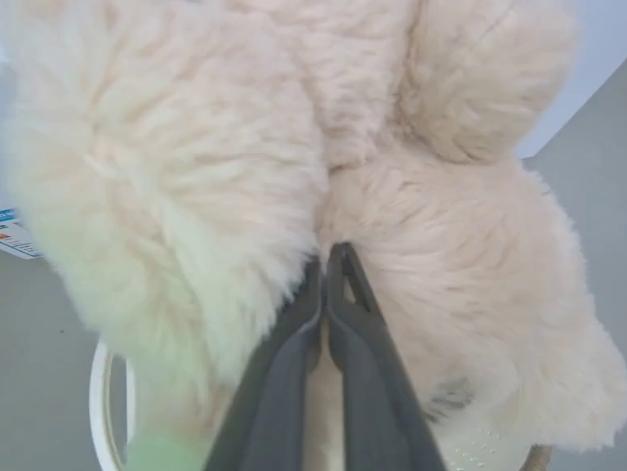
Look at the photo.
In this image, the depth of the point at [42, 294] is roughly 46.6 centimeters.
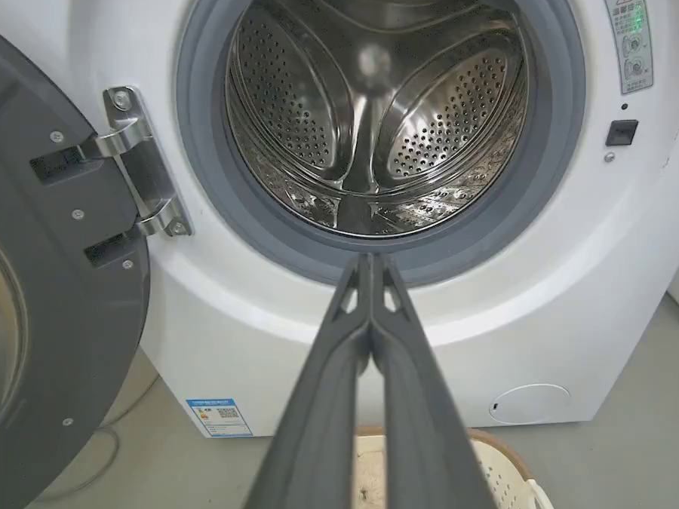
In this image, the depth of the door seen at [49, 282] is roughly 29.5 centimeters.
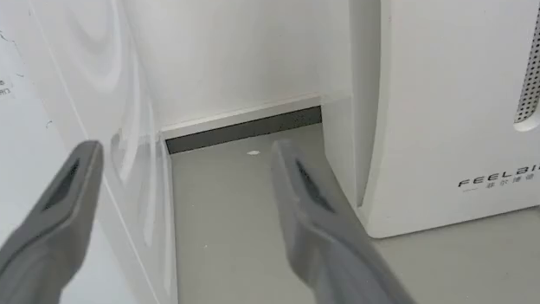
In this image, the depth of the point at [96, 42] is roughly 44.6 centimeters.
